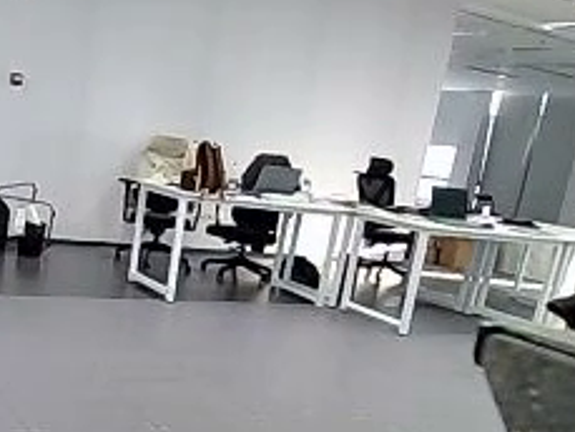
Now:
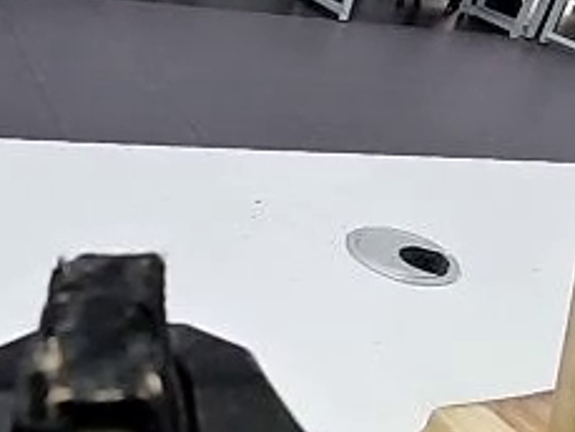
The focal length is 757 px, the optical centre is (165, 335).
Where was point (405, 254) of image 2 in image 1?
out of view
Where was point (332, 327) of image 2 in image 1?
out of view
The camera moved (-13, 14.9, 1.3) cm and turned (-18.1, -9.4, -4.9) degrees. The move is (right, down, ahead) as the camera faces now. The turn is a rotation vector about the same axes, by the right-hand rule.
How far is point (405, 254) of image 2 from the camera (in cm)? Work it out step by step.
Same point in image 1: out of view, so can't triangulate
Depth by eye ≈ 42.2 cm
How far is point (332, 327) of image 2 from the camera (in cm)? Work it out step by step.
Same point in image 1: out of view, so can't triangulate
Depth by eye ≈ 34.7 cm
